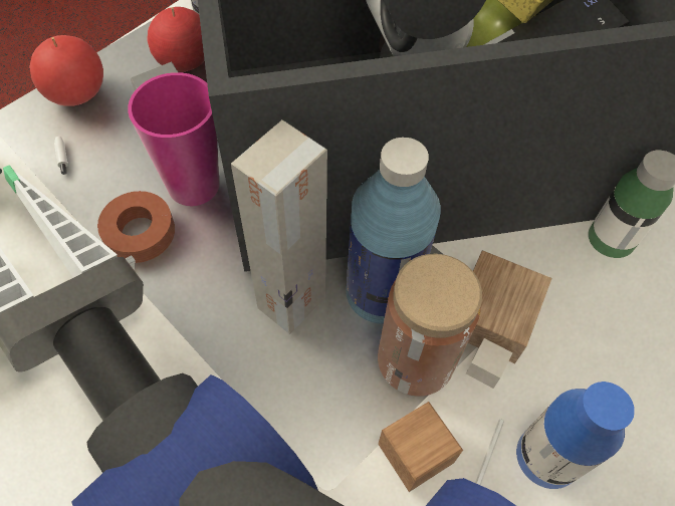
> What distance separates the plug @ 60,155 from the camera?
64.4 centimeters
> The plug @ 60,155 from the bottle @ 575,435, distance?
51.8 centimeters
> Which of these two is further from the camera: the cup @ 181,152, the bottle @ 575,435?
the cup
> Work out how much farther the point at 465,461 lies from the camera than the point at 1,339 does.
6.9 centimeters
